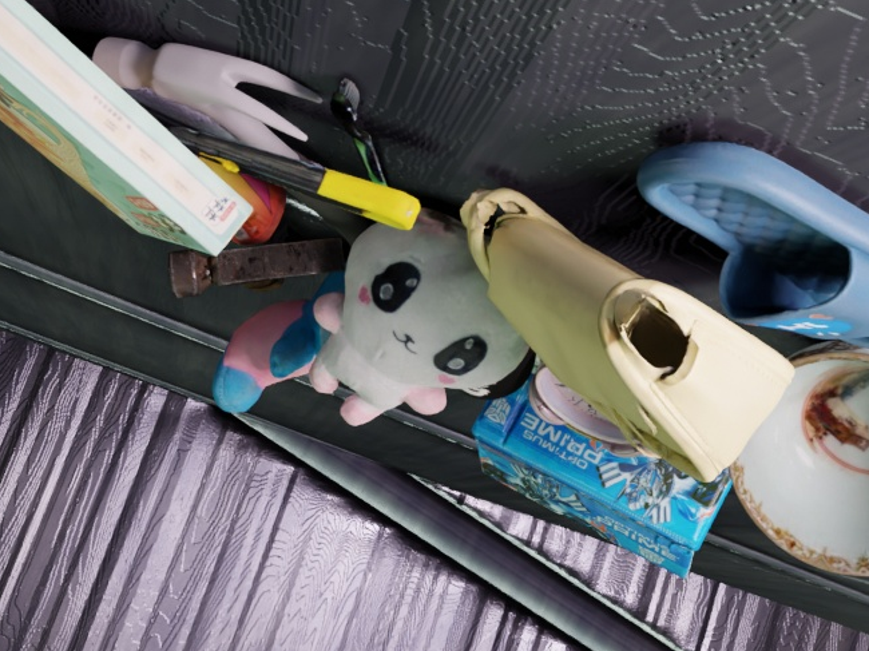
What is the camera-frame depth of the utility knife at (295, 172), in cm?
72.3
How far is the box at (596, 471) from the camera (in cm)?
120.6
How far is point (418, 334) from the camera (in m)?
0.802
